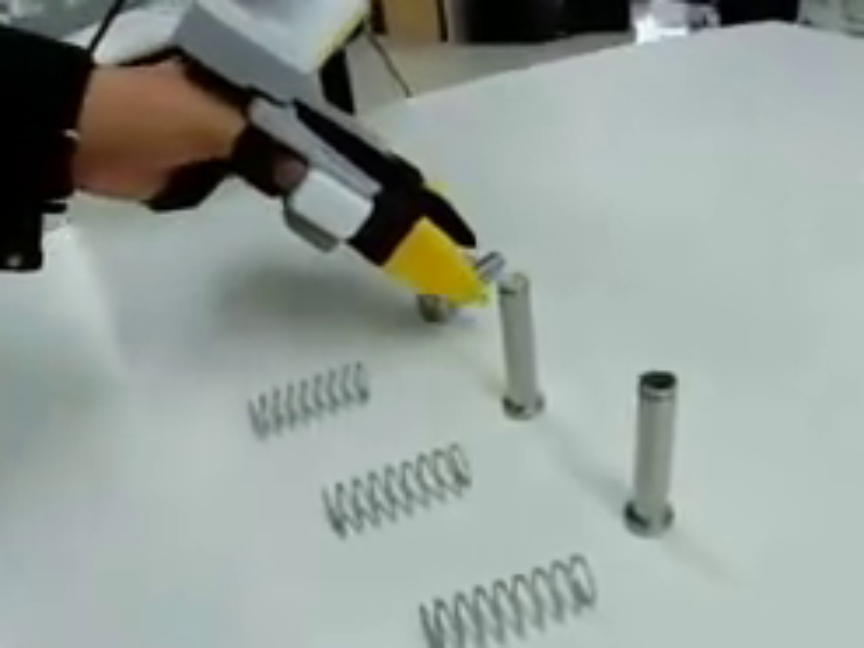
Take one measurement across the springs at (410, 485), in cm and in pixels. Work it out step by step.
True size ≈ 5.7 cm
Edge pixels: (325, 516), (470, 465)
Size in pixels = √((470 − 325)² + (516 − 465)²) = 154 px
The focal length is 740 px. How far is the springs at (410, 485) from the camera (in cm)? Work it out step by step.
Distance from the camera = focal length × true size ÷ size in pixels = 740 × 5.7 ÷ 154 = 27.4 cm
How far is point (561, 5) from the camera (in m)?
4.511
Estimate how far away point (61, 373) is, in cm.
37.4
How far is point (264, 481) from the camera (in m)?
0.282
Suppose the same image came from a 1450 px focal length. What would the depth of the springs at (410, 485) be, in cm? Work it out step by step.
Distance from the camera = focal length × true size ÷ size in pixels = 1450 × 5.7 ÷ 154 = 53.7 cm
